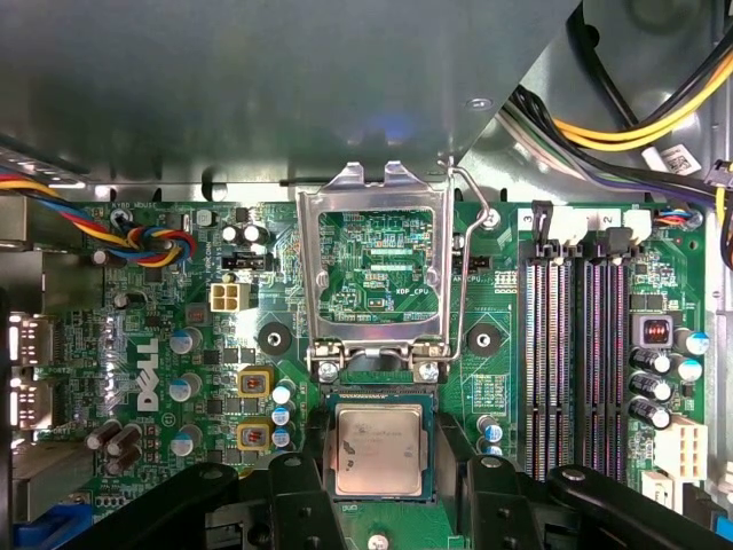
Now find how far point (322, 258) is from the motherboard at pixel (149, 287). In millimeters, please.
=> 64 millimeters.
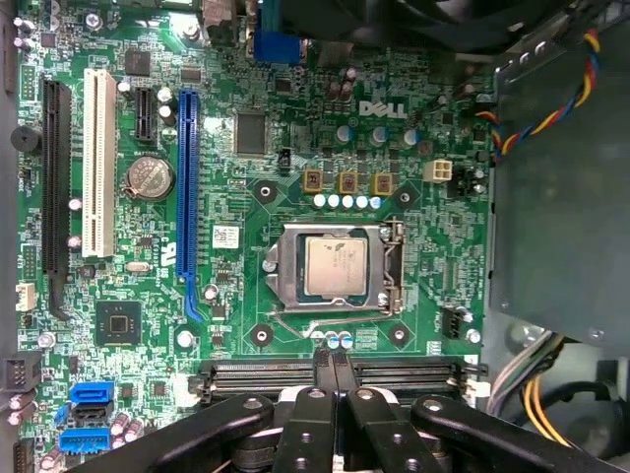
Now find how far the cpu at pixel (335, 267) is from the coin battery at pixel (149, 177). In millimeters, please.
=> 102 millimeters.
